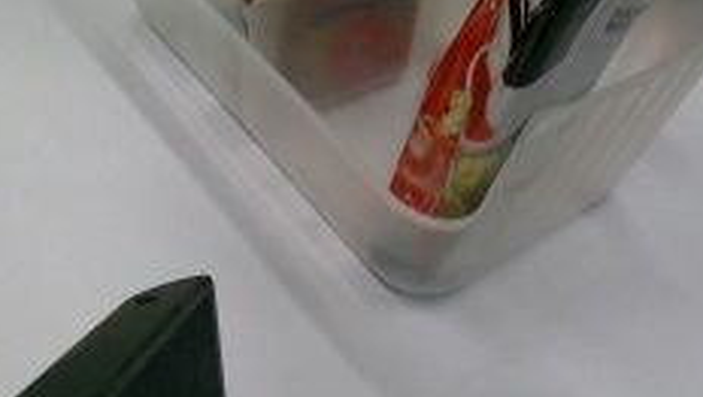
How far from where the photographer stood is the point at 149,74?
30.8 cm

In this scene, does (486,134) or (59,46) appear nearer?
(486,134)

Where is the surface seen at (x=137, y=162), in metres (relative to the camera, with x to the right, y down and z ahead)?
(-0.083, -0.014, 0.271)

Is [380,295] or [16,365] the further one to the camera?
[380,295]

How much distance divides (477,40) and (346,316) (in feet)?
0.336

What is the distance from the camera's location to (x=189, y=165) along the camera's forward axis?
0.895ft

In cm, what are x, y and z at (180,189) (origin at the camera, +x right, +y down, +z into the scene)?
(-6.5, -0.3, 26.3)

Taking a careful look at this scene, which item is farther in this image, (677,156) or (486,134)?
(677,156)

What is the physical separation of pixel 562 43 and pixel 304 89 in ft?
0.490

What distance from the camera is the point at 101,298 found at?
0.746 feet

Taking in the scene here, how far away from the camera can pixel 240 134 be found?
288 mm

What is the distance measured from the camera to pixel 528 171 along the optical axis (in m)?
0.188

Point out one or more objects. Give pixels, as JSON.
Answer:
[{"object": "red packet", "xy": [459, 125]}]

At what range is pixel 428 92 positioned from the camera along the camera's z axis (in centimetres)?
23.8

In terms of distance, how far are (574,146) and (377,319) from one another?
0.295 feet

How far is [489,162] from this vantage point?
178 millimetres

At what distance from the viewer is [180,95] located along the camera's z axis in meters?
0.300

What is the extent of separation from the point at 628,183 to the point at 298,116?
16.1 cm
